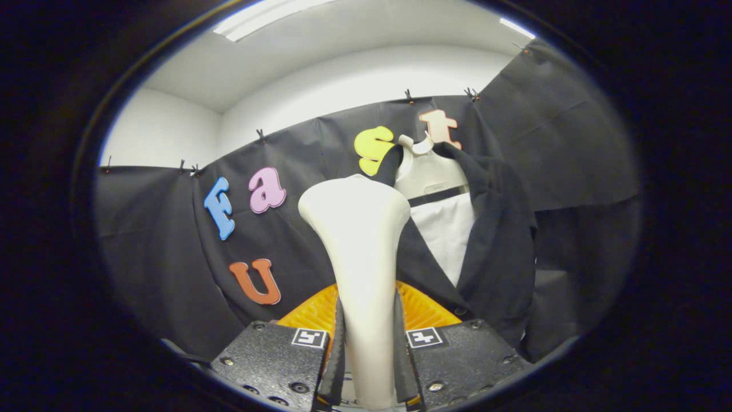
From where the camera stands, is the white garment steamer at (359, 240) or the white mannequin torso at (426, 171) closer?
the white garment steamer
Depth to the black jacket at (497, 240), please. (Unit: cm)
25.4 cm
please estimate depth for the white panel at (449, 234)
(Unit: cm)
27.9 cm
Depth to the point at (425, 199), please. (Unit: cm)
30.2 cm
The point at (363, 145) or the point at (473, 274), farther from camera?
the point at (363, 145)
